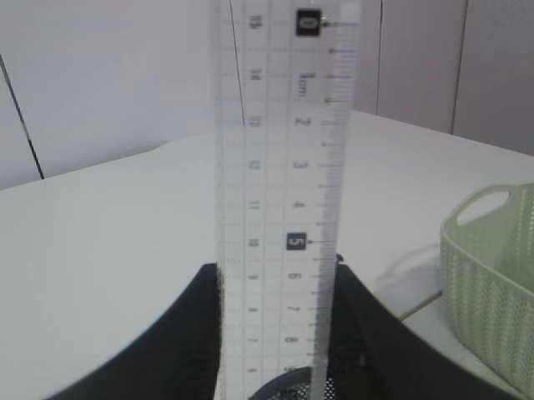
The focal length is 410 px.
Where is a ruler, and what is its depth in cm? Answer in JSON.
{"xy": [284, 57], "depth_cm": 9.0}
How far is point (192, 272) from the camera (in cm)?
42.5
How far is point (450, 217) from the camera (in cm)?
31.2
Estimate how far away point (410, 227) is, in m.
0.472
